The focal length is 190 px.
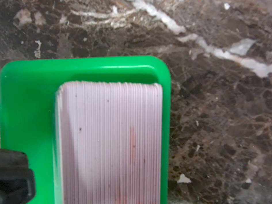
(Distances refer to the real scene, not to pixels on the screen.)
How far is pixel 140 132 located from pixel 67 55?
9.0 cm

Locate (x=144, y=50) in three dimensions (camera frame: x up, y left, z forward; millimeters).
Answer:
(30, -6, 133)

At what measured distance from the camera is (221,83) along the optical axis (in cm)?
12.1

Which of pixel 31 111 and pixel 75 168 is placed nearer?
pixel 75 168

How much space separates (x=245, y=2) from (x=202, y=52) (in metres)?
0.034

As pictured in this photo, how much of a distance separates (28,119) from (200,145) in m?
0.109

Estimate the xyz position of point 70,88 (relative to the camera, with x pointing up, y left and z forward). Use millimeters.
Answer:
(5, 32, 96)

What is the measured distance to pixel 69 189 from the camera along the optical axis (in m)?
0.093

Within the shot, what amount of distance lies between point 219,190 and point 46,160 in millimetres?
114

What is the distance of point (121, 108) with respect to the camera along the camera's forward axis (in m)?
0.090

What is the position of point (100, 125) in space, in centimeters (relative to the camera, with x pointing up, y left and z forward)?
(-1.1, 1.7, 9.2)

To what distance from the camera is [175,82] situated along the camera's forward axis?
127 mm

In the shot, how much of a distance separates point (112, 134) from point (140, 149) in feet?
0.049

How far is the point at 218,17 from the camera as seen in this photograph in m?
0.123

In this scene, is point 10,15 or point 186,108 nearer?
point 186,108

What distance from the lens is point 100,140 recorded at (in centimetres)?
9.2

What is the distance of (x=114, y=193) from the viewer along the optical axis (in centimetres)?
8.9

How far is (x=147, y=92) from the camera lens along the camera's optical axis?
0.285 feet

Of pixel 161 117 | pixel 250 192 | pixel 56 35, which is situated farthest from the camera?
pixel 56 35

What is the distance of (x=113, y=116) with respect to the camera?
0.091m

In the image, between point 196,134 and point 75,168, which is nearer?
point 75,168

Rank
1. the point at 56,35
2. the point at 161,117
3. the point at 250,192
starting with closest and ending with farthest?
1. the point at 161,117
2. the point at 250,192
3. the point at 56,35

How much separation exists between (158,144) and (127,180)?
0.022 m
